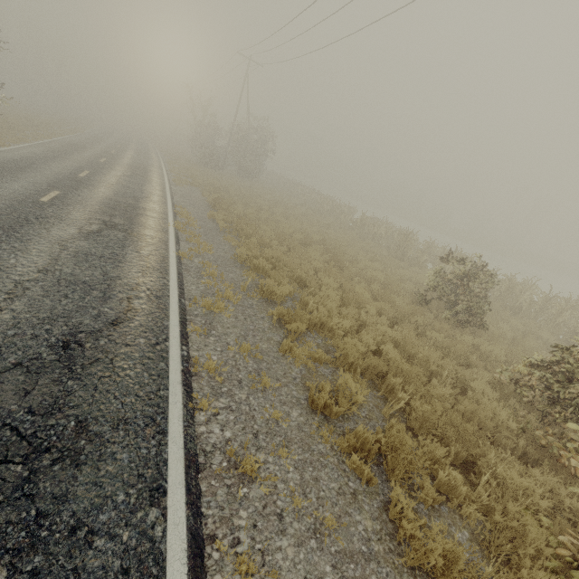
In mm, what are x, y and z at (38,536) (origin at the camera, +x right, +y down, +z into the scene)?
(-1985, 1949, 2289)

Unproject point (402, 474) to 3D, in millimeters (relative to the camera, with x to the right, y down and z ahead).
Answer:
(1449, 2380, 3725)

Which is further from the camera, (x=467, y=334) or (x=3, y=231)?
(x=467, y=334)

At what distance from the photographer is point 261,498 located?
322cm

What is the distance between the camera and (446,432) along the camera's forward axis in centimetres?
470

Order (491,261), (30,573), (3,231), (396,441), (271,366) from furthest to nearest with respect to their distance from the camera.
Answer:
(491,261) > (3,231) > (271,366) > (396,441) > (30,573)

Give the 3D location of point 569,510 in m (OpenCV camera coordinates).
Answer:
(3.74, 2.95, 3.86)

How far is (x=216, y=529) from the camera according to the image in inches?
111

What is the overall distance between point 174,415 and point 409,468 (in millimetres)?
3029

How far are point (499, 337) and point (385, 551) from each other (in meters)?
9.25

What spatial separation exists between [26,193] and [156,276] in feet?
20.1

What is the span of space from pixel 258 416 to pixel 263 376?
2.28 ft

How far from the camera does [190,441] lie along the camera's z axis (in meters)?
3.46

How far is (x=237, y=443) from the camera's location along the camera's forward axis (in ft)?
12.2

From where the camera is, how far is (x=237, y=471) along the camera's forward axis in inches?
134

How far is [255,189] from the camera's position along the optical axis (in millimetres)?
27484

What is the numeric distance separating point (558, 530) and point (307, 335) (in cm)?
463

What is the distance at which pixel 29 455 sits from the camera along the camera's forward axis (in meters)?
2.75

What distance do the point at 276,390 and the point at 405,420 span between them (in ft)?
8.01

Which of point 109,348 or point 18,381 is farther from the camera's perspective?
point 109,348

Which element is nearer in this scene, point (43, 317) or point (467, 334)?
point (43, 317)

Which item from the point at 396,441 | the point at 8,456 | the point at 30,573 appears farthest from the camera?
the point at 396,441
